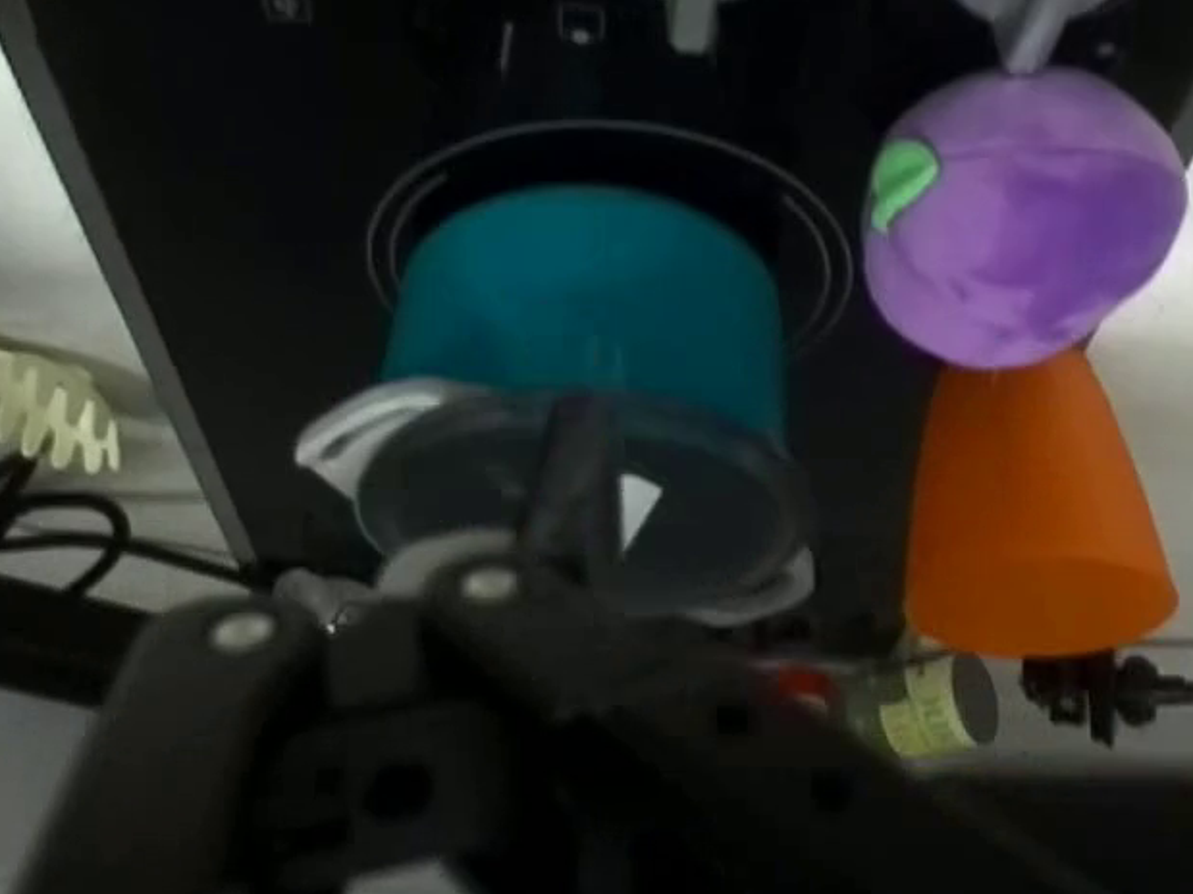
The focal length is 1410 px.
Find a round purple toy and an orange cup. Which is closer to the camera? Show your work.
Round purple toy: at (1024, 220), depth ≈ 30.2 cm
Orange cup: at (1033, 509), depth ≈ 39.1 cm
Depths: 30.2 < 39.1
Answer: round purple toy
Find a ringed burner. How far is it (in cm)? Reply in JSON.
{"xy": [611, 153], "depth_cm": 37.4}
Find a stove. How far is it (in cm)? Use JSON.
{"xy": [141, 49], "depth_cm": 34.8}
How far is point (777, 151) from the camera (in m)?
0.372
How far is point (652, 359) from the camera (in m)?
0.341
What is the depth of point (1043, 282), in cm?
30.8
